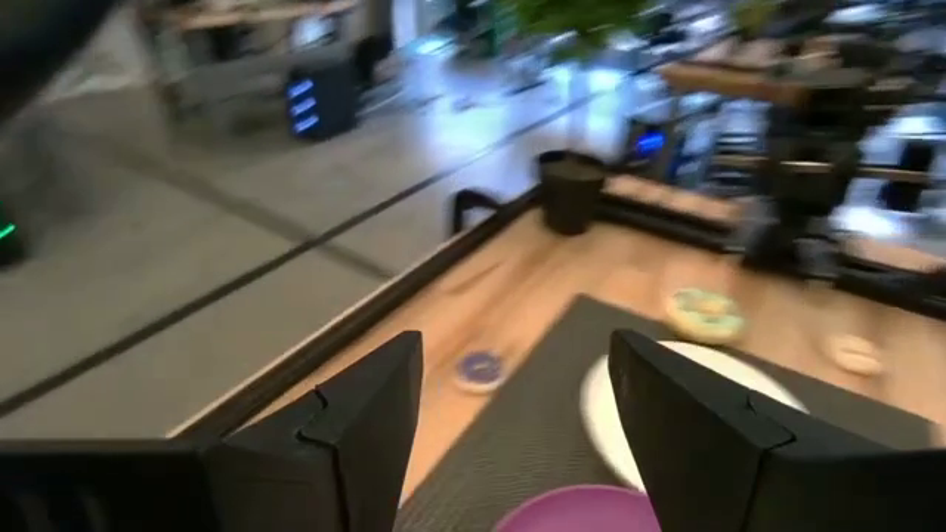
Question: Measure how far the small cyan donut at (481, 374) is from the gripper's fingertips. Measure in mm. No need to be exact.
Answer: 375 mm

